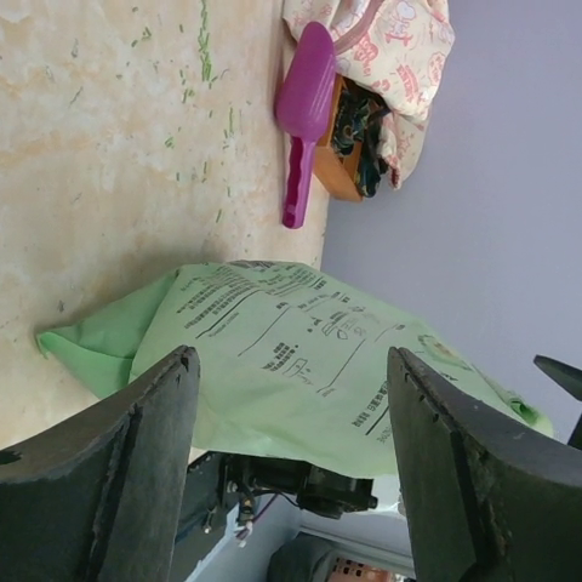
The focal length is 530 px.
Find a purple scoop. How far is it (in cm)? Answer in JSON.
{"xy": [303, 96], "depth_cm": 55.2}
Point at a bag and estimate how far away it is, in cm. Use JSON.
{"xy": [270, 363], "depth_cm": 29.4}
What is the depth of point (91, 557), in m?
0.07
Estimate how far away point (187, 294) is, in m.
0.33
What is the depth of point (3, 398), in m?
0.28
